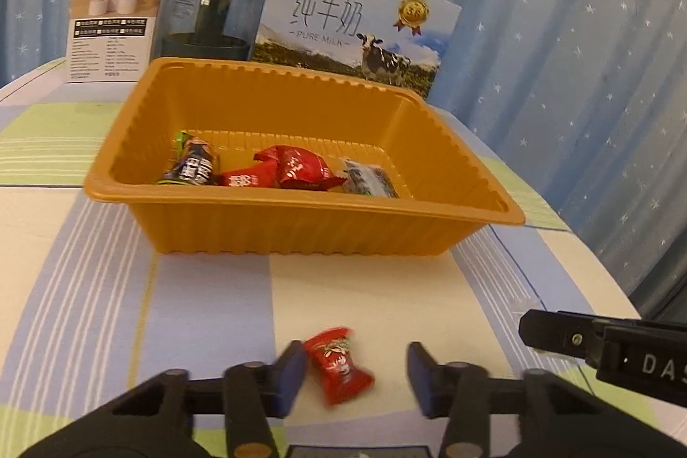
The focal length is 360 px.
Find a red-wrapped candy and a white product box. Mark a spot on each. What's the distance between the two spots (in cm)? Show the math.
Red-wrapped candy: at (337, 365), depth ≈ 16.5 cm
White product box: at (113, 22), depth ≈ 30.8 cm
Difference in the image plane ≈ 47.4 cm
Depth difference = 30.8 − 16.5 = 14.3 cm
Total distance = √(difference in the image plane² + depth difference²) = √(47.4² + 14.3²) = 49.5 cm
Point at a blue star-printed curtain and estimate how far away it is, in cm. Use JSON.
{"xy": [610, 75], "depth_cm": 61.9}
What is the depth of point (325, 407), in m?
0.161
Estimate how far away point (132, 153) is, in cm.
17.5
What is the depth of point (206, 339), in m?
0.168
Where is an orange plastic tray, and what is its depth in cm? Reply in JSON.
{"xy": [291, 230], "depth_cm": 20.2}
